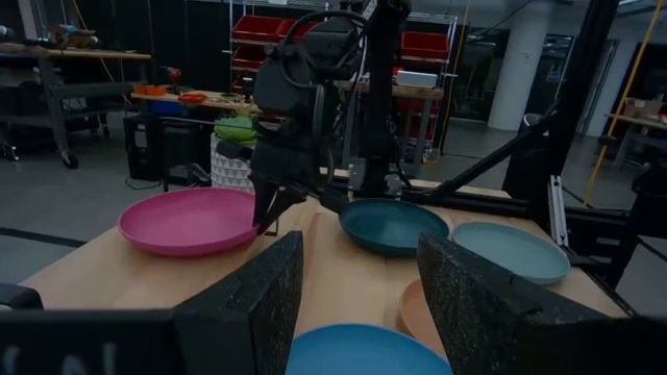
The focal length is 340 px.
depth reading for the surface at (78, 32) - 3.2 m.
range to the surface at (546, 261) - 0.6 m.
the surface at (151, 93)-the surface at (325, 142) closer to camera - The surface at (325, 142).
